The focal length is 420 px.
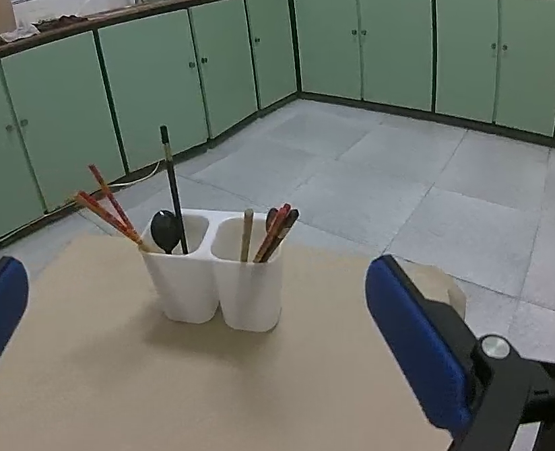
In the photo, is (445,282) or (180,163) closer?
(445,282)

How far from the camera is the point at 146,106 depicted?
68.03 inches

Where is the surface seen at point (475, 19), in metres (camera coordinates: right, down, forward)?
(1.039, -0.943, 1.701)

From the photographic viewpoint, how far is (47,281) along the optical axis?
55.0cm

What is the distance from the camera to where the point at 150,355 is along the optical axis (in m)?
0.447

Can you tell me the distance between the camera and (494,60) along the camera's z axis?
1.762m

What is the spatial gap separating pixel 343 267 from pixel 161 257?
0.833ft

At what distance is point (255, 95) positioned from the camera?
2.292 meters

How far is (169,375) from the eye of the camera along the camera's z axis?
0.425 m

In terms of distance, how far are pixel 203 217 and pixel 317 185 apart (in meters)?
1.291

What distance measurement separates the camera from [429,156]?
185.0 centimetres

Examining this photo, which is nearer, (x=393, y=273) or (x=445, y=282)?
(x=393, y=273)

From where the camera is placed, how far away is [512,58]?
1697 mm

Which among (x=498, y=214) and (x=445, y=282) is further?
(x=498, y=214)

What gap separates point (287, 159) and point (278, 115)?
0.594 m

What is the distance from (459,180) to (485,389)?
1.755 meters

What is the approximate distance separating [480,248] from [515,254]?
0.439ft

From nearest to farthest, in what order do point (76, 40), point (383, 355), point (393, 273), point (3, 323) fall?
point (3, 323)
point (393, 273)
point (383, 355)
point (76, 40)

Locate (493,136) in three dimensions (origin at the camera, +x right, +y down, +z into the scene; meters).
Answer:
(1.166, -0.404, 1.950)

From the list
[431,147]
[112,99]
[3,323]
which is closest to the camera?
[3,323]

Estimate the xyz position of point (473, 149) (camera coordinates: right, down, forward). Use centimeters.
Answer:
(98.3, -32.3, 185.9)

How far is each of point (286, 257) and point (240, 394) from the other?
0.225m

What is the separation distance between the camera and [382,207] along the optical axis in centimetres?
155.6
